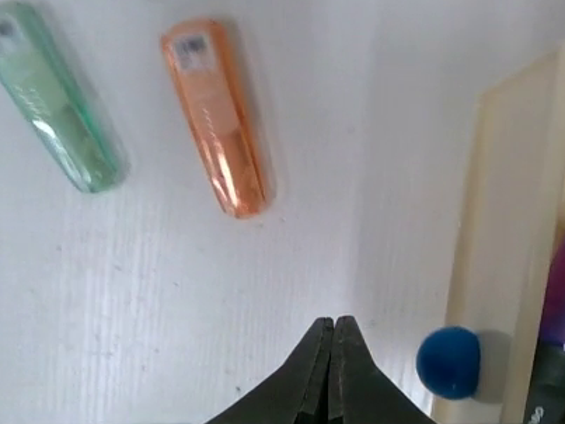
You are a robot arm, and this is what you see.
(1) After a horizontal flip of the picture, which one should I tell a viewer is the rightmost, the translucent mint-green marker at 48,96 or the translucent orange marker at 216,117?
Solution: the translucent mint-green marker
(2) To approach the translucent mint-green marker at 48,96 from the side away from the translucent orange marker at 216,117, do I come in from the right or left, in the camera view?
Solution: left
